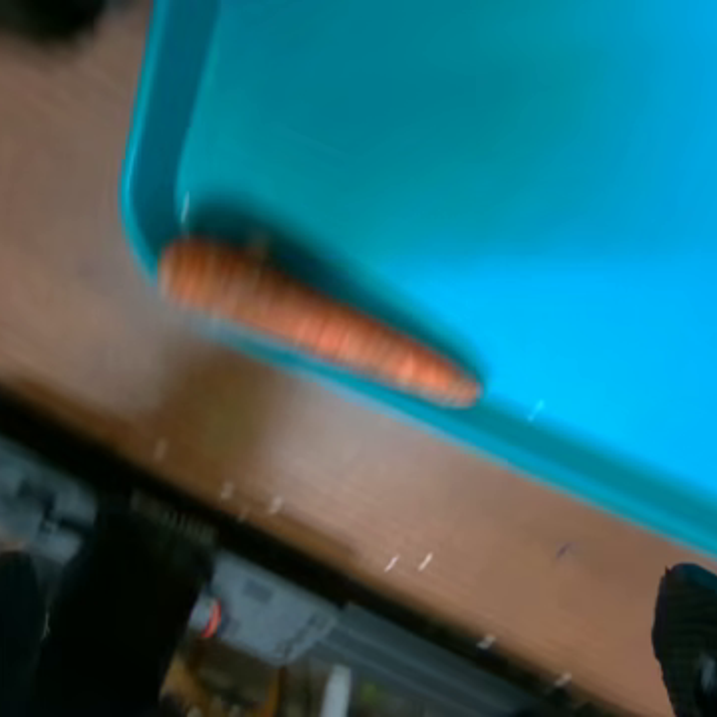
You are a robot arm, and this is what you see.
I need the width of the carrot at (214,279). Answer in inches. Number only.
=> 0.8
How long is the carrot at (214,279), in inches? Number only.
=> 4.8
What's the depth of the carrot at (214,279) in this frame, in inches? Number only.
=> 8.5
